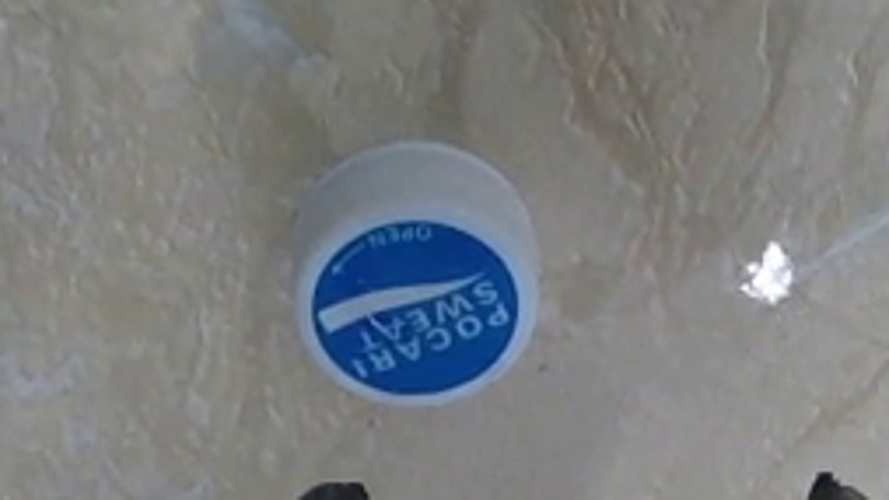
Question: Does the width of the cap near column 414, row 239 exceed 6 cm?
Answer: No

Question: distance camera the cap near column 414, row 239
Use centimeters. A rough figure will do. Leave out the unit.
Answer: 16

